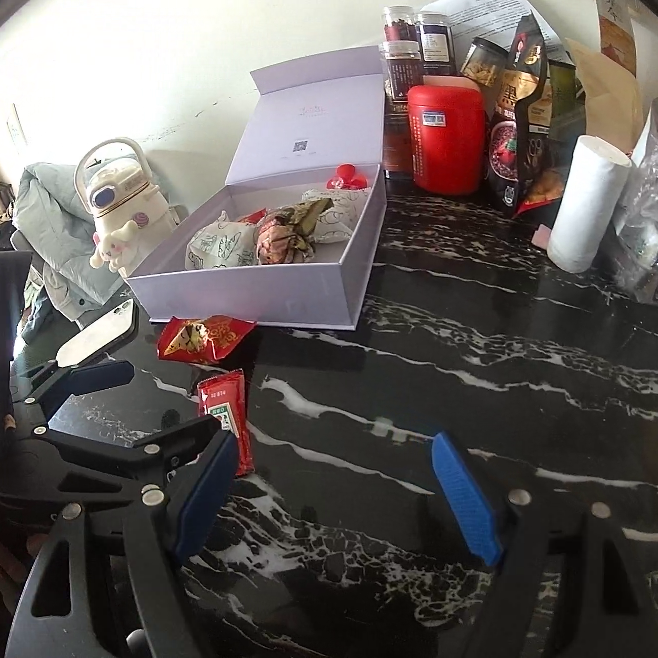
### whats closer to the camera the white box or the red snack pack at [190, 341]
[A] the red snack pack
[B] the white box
A

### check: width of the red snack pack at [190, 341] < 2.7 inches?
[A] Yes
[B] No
A

